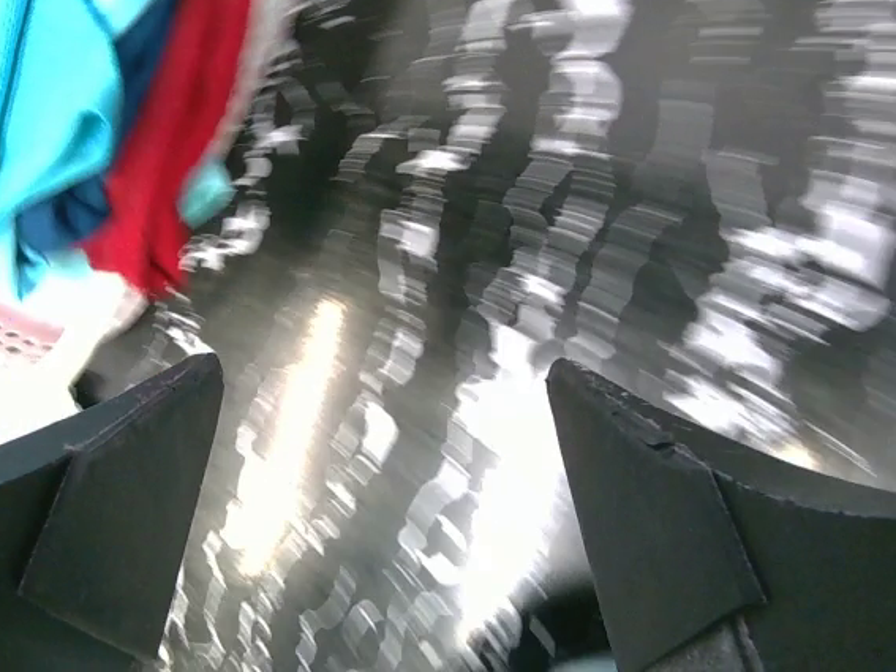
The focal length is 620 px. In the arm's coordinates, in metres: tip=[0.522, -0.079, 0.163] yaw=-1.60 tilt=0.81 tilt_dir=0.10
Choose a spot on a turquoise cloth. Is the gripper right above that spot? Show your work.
Turquoise cloth: pixel (2, 90)
Going straight down, the gripper lands at: (431, 317)
Offset right in the image ~ -0.122 m
Offset up in the image ~ 0.078 m
Image right, in the arm's axes = (cos(yaw), sin(yaw)) = (cos(-1.60), sin(-1.60)) = (-0.029, -1.000)
Image up, in the arm's axes = (-sin(yaw), cos(yaw)) = (1.000, -0.029)
Move = offset right * image right + offset up * image up = -0.122 * (-0.029, -1.000) + 0.078 * (1.000, -0.029) = (0.082, 0.120) m
New position = tip + move = (0.522, -0.079) + (0.082, 0.120) = (0.604, 0.041) m
Distance to move = sqrt(0.082**2 + 0.120**2) = 0.145 m
Lined up (within 0.02 m)? 0.145 >= 0.02, so no
